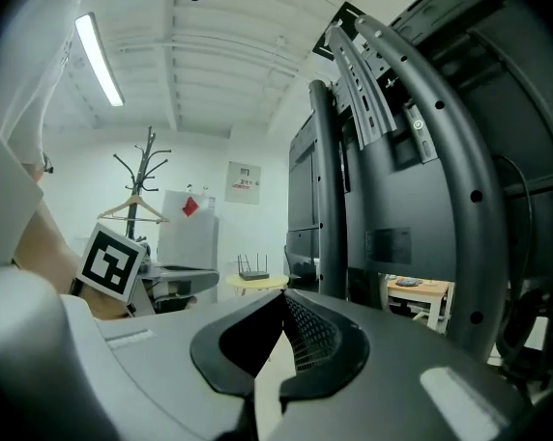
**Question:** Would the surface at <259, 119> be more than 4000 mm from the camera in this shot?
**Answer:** Nope.

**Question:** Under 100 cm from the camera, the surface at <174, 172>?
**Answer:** Nope.

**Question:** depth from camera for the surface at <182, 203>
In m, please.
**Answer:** About 1.293 m.

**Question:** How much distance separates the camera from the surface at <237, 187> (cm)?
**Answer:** About 211.4 cm from the camera.

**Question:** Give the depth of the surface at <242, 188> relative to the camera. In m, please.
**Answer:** Its depth is about 2.135 m.

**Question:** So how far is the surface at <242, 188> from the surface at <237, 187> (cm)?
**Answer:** Somewhere around 7.3 cm.

